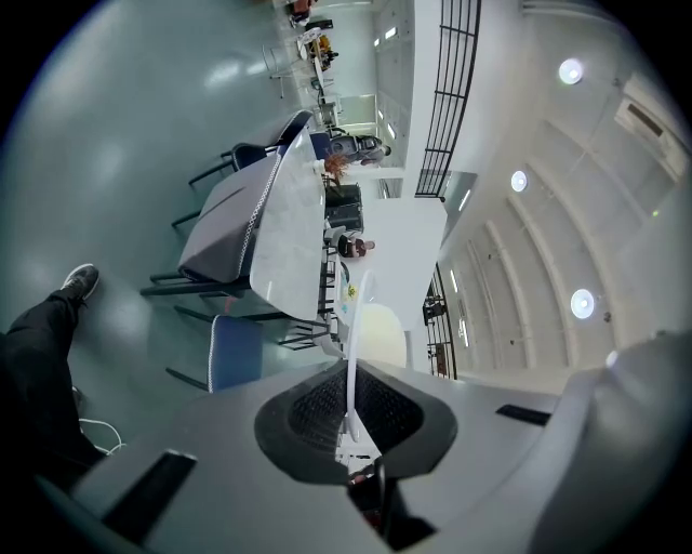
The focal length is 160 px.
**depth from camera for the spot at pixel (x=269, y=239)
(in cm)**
50.6 cm or so.

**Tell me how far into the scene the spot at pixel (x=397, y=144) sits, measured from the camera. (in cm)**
About 410.1 cm from the camera.

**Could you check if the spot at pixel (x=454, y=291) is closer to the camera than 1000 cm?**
yes

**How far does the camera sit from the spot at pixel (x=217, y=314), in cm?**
It's about 98.1 cm away.

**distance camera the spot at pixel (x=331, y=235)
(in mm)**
That's 2186 mm.

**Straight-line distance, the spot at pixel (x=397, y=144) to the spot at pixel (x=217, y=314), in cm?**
595.3 cm

